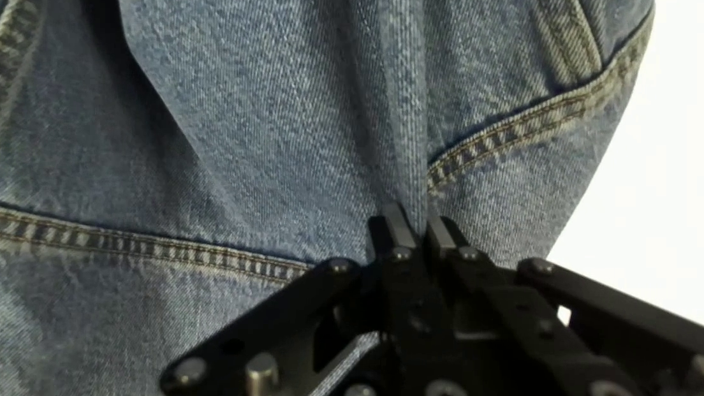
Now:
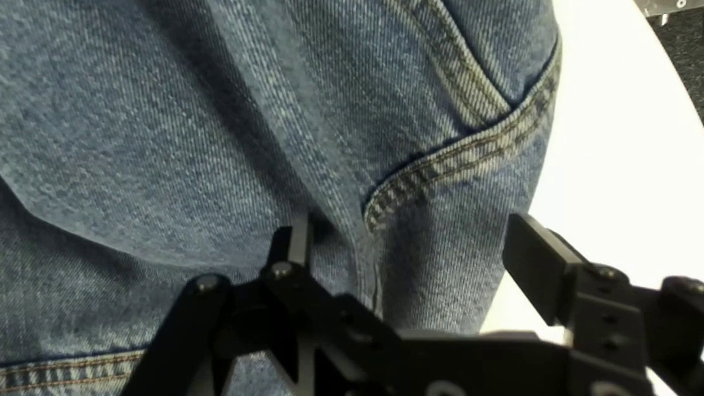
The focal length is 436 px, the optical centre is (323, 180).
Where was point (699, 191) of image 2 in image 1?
out of view
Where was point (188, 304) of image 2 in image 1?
on the gripper
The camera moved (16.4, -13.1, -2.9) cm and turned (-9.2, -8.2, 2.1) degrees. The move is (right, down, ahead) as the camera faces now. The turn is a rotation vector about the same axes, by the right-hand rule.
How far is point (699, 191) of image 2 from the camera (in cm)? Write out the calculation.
Match in image 1: out of view, so can't triangulate
Estimated depth ≈ 24.9 cm
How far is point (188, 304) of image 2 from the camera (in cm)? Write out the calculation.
Match in image 1: it moves with the camera, so can't triangulate
Estimated depth ≈ 10.4 cm
